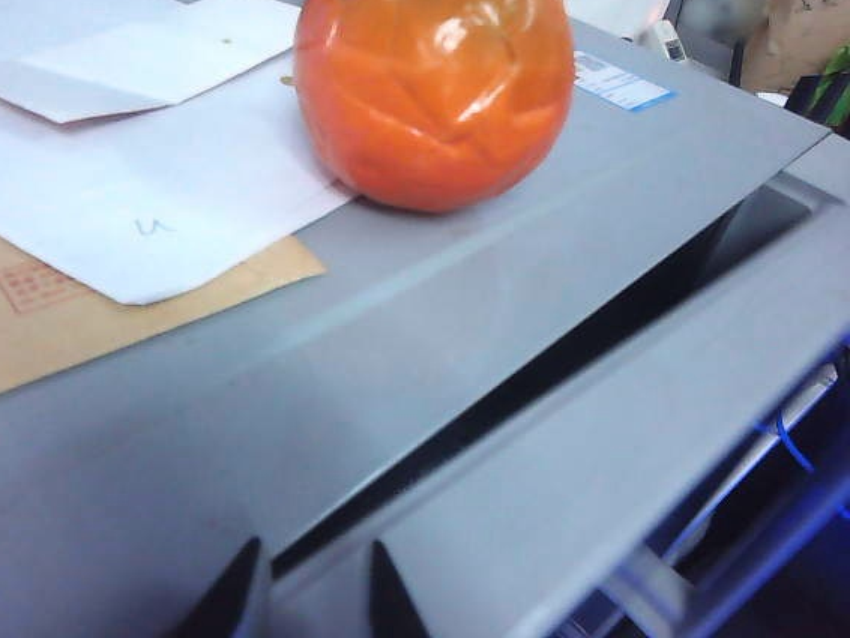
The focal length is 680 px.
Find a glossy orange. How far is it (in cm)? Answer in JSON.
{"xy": [433, 60], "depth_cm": 15.4}
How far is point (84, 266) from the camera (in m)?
0.154
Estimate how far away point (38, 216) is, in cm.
16.5
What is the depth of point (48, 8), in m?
0.260
